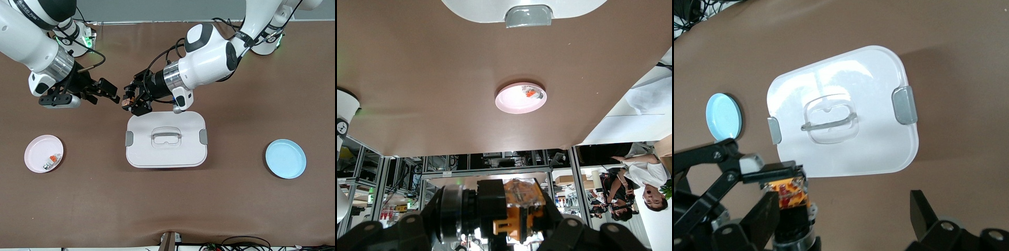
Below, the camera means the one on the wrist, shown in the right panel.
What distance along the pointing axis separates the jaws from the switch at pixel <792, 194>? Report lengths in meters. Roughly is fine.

0.08 m

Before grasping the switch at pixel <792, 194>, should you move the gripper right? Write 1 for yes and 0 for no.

0

